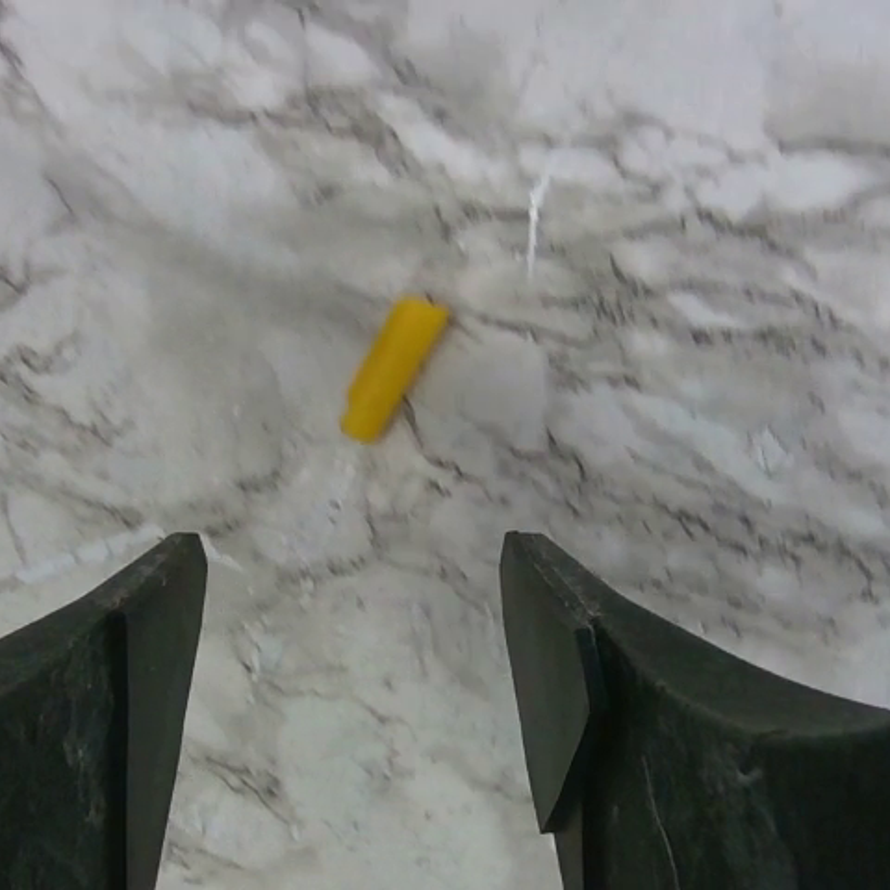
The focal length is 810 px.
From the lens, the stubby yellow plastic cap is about 21.1 centimeters away.
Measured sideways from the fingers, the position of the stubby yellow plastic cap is 0.7 centimeters right.
